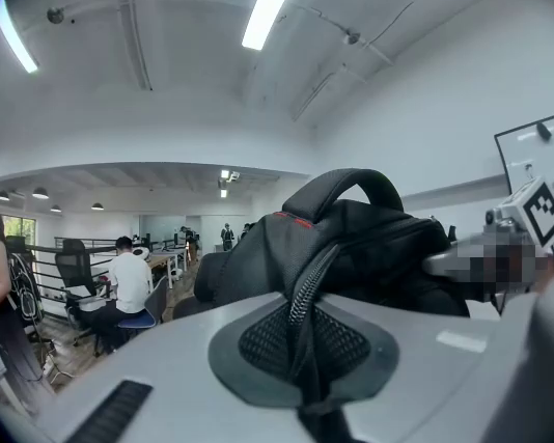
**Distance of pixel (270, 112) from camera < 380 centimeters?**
yes

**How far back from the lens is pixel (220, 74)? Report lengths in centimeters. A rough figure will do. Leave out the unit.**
169

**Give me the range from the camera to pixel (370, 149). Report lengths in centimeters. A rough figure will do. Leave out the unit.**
154

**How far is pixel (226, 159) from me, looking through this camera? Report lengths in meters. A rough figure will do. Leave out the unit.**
2.04

